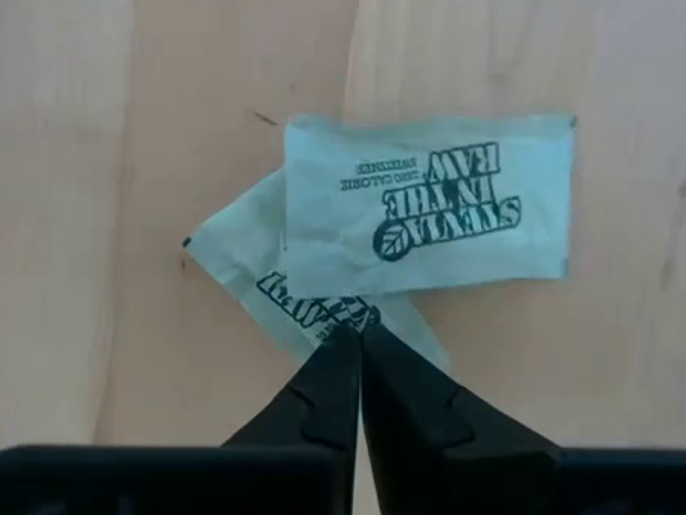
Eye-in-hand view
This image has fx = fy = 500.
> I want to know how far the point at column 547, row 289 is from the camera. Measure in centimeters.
11
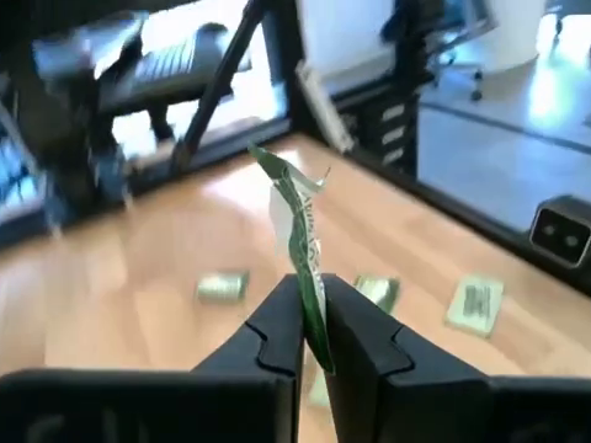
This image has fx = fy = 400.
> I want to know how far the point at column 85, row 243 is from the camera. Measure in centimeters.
51
